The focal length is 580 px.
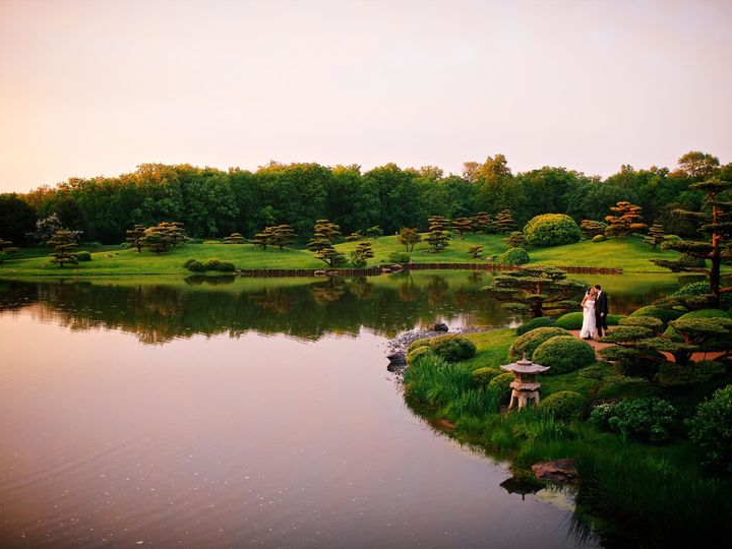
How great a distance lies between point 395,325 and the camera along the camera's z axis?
102 feet

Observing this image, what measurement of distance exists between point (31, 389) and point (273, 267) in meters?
44.9

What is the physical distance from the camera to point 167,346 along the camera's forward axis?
1020 inches

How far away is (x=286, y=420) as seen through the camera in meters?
16.0

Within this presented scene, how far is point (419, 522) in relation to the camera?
10.6 m

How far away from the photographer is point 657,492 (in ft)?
33.9

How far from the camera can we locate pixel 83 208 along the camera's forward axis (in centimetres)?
8024

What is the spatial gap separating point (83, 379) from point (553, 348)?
1586 cm

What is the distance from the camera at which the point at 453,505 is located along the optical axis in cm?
1125

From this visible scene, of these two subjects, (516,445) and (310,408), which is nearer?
(516,445)

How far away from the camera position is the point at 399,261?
6906cm

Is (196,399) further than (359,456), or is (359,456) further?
(196,399)

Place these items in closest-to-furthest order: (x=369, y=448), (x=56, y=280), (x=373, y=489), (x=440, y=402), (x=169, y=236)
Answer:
1. (x=373, y=489)
2. (x=369, y=448)
3. (x=440, y=402)
4. (x=56, y=280)
5. (x=169, y=236)

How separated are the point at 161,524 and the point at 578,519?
766 centimetres

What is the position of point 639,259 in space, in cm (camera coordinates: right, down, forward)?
(3104, -166, 6462)

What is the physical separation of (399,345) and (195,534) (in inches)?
656

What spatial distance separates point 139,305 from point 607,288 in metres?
35.8

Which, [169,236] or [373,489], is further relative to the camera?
[169,236]

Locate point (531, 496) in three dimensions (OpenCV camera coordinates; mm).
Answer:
(3338, 4489, 11564)

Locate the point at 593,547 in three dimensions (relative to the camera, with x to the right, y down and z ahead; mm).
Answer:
(3850, 4626, 9679)

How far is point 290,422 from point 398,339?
481 inches

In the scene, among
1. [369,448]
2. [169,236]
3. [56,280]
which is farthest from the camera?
[169,236]

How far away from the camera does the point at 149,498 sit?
1140cm
